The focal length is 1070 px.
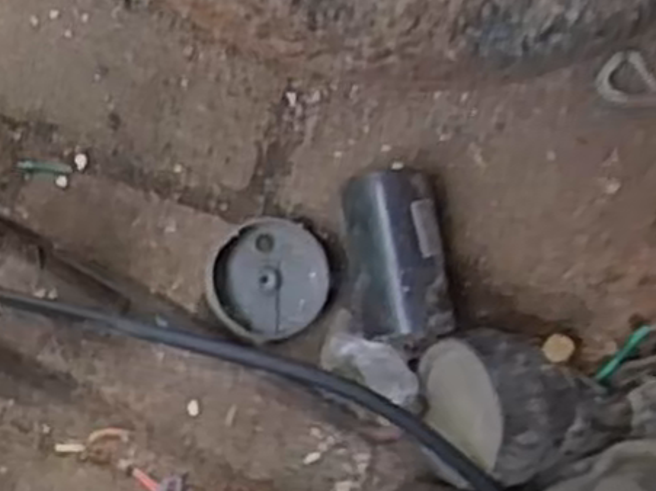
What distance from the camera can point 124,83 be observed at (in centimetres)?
48.7

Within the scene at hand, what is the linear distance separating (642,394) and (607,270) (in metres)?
0.074

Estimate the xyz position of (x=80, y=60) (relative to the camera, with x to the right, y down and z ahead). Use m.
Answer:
(-0.112, -0.084, 0.483)

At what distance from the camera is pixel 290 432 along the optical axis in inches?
19.30

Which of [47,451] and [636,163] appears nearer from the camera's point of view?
[47,451]

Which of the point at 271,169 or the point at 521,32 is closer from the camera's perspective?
the point at 521,32

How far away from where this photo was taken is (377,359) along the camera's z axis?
1.533ft

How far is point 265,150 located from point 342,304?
0.081 meters

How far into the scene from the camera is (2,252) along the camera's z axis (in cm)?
47.2

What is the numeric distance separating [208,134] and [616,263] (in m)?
0.209

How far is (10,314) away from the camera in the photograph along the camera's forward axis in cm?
46.9

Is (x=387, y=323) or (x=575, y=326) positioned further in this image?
(x=575, y=326)

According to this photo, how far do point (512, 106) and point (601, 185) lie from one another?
58mm

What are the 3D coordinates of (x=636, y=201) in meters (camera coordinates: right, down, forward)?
(0.150, -0.021, 0.533)

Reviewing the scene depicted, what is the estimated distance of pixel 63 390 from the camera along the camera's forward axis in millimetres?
470

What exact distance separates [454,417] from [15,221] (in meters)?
0.212

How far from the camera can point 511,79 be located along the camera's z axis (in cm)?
52.8

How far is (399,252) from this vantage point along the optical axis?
469 mm

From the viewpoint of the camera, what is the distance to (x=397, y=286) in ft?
1.539

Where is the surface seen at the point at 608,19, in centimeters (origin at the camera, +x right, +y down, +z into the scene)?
(11.9, -9.6, 46.6)

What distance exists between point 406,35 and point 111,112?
139mm
